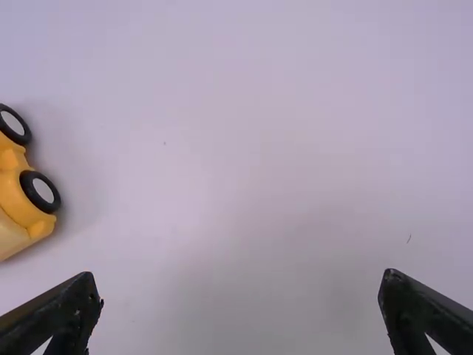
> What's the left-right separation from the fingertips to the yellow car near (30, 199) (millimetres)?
Left by 110mm
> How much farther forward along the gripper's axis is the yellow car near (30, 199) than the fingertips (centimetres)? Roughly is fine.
6cm
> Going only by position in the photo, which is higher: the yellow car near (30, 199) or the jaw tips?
The yellow car near (30, 199)
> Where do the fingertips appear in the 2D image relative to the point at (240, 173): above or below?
Below
